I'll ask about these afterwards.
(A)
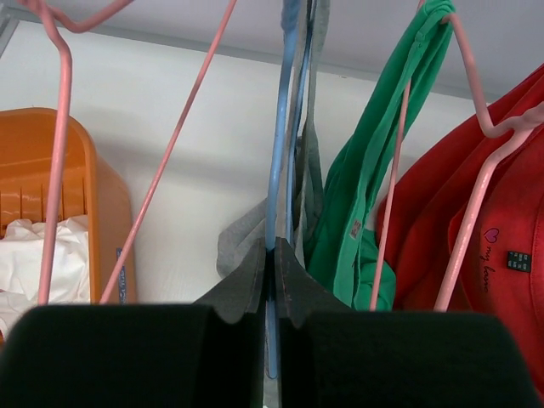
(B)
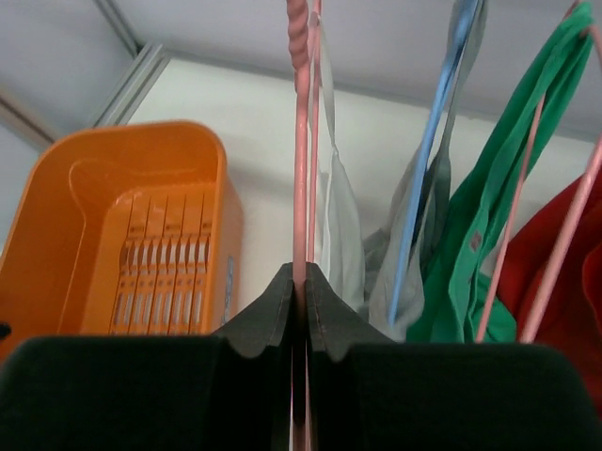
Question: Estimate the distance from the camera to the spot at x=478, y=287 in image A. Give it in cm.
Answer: 28 cm

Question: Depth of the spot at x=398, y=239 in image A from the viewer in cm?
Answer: 47 cm

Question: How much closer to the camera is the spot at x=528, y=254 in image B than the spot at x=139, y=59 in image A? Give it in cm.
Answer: 15 cm

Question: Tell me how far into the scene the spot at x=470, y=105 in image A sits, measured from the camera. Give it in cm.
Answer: 61 cm

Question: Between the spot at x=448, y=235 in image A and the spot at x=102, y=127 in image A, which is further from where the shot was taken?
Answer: the spot at x=102, y=127 in image A

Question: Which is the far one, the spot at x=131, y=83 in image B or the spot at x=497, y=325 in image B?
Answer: the spot at x=131, y=83 in image B

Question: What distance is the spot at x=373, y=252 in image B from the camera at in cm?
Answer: 53 cm

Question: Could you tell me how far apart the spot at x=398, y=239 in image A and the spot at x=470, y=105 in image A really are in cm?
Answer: 34 cm

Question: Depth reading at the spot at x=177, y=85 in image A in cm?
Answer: 60 cm

